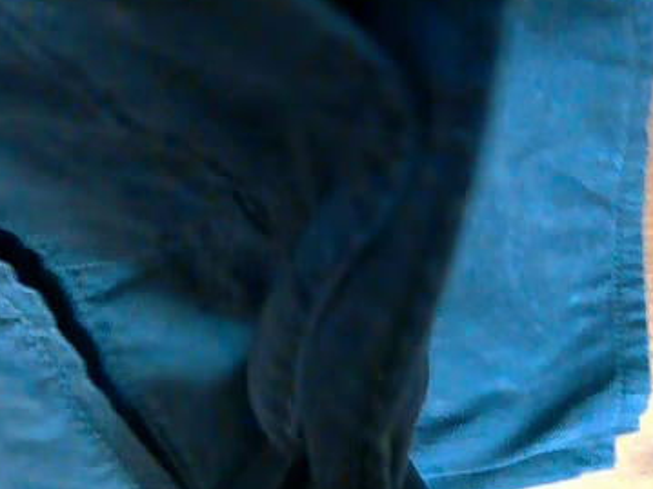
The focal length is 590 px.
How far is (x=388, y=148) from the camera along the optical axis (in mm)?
233

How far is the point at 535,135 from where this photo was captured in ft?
0.754

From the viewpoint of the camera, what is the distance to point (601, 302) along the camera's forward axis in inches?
10.01

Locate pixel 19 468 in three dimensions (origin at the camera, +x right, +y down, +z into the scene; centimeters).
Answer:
(-13.0, 9.5, 25.0)

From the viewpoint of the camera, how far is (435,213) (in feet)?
0.769

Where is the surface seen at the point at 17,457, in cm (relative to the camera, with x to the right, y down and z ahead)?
(-13.0, 9.0, 24.9)

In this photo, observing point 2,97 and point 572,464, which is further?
point 572,464

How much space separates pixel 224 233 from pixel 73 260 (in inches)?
2.39

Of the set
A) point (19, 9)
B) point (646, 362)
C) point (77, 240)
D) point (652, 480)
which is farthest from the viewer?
point (652, 480)

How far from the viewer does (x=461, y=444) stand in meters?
0.258

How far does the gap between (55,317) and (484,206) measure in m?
0.178

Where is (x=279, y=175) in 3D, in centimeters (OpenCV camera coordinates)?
(-1.8, -2.7, 23.5)

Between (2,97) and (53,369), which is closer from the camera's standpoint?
(2,97)

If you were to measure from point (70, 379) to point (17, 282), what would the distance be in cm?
4.4

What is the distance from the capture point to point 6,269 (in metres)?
0.235

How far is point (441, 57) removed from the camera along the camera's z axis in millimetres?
223

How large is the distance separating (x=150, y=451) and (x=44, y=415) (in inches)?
1.80

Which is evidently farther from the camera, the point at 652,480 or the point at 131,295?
the point at 652,480

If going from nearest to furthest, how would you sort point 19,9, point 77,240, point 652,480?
point 19,9, point 77,240, point 652,480

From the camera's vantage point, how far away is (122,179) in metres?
0.233

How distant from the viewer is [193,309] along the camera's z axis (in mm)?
242

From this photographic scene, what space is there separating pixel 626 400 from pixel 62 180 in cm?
26.2

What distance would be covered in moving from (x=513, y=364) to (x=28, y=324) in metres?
0.203
